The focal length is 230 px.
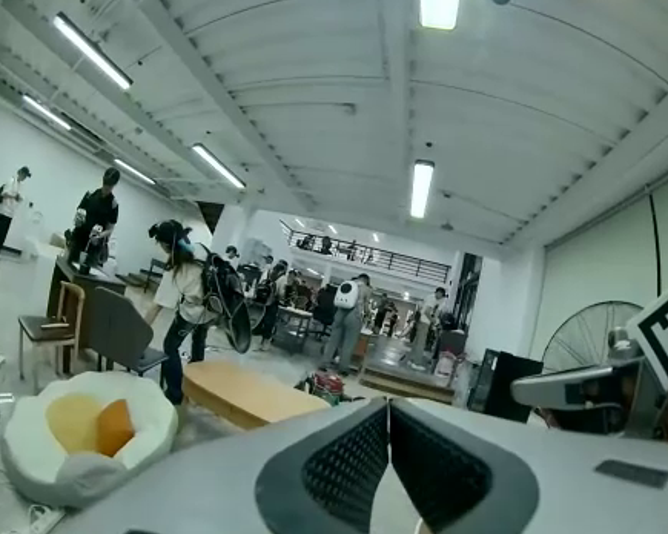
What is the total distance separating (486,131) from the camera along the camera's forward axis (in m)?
1.71

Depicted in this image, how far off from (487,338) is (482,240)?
74.92 inches

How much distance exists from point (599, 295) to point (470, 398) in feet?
6.12

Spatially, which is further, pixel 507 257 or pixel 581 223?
pixel 507 257

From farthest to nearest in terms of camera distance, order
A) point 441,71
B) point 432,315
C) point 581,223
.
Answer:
point 432,315
point 581,223
point 441,71

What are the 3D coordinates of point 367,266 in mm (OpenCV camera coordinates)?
(796, -21, 5503)

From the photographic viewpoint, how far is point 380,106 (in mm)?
1974

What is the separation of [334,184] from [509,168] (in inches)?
105.52

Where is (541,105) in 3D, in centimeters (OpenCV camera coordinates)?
(153.7, -135.2, 116.9)

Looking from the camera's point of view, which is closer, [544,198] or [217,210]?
[544,198]

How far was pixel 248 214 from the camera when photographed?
5.27m

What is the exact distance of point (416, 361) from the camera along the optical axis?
4144 millimetres

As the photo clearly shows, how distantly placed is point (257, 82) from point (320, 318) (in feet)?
13.24

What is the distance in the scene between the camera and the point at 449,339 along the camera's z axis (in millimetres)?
3983

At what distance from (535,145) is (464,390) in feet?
10.22

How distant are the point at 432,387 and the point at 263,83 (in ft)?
15.54

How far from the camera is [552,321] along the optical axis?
1980mm

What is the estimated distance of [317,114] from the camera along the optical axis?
2371 millimetres

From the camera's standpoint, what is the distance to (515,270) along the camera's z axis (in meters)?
3.03

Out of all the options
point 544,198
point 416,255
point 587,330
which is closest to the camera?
point 587,330

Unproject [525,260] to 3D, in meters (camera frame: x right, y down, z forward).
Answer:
(2.849, -0.149, 2.735)

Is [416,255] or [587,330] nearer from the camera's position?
[587,330]

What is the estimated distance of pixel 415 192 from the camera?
8.430 ft
